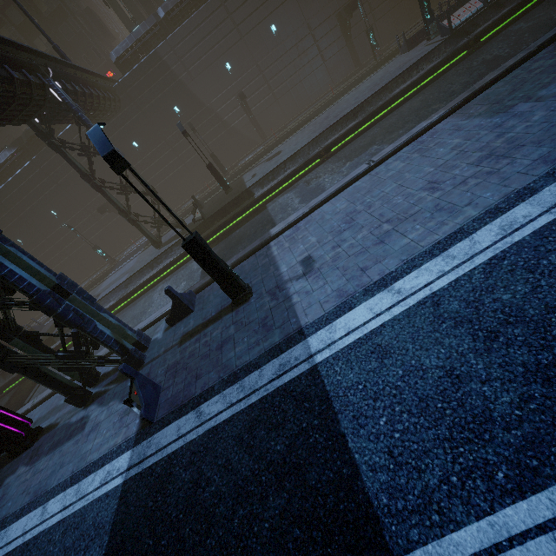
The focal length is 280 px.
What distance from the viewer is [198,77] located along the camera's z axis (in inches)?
1082

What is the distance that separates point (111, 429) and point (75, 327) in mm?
3090

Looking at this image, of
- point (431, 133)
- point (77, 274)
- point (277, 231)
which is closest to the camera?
point (431, 133)

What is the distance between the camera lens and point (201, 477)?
5055 millimetres

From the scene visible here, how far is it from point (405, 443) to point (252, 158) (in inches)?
1063

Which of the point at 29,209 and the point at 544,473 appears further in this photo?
the point at 29,209

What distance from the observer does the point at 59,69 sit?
17.6 m

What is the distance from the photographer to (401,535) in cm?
307

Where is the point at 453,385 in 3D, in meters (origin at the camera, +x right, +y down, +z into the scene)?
(2.41, 1.47, 3.80)

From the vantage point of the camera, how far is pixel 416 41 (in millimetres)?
20141

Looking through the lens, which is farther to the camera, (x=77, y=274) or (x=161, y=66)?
(x=77, y=274)

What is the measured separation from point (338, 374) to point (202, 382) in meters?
3.69

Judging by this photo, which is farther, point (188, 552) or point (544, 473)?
point (188, 552)

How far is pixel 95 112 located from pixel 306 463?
28.7m

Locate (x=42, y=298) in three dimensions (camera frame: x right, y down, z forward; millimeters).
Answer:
(-6433, 557, 7582)

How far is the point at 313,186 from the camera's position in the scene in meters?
15.3

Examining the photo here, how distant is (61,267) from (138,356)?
33.0 m

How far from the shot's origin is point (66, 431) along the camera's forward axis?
30.3 feet

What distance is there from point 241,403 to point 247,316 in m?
2.62

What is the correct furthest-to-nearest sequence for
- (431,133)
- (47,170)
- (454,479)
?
(47,170) > (431,133) > (454,479)

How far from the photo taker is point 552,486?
272 cm

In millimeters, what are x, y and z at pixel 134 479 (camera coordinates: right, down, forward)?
(-3087, 4318, 5969)

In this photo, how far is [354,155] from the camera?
15.1 meters
